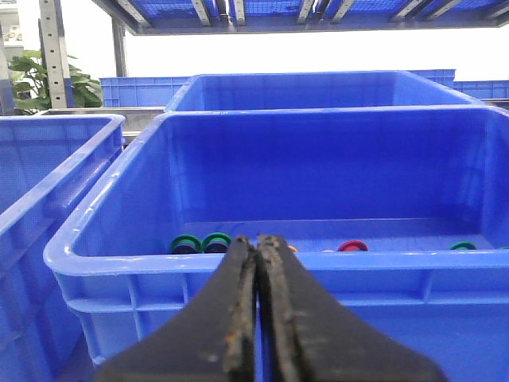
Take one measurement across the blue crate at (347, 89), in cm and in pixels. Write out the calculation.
Actual size ~ 43.4 cm
Edges: (176, 93), (445, 87)
Apparent size = sqrt((445 - 176)**2 + (93 - 87)**2) = 269 px
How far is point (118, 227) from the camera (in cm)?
30.6
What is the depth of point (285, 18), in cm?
207.0
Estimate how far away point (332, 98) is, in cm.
81.6
